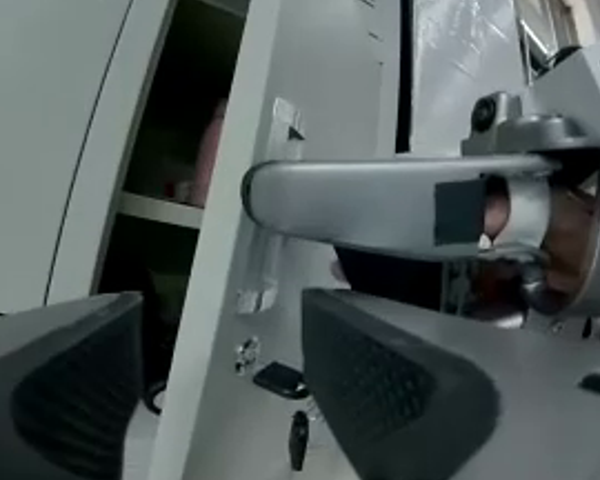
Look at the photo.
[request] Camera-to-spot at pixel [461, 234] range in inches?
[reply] 4.1 inches
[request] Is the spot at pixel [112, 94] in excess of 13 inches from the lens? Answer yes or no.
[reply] No
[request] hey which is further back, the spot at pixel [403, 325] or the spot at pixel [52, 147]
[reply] The spot at pixel [52, 147]
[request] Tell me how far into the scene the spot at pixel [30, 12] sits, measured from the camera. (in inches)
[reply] 6.1 inches
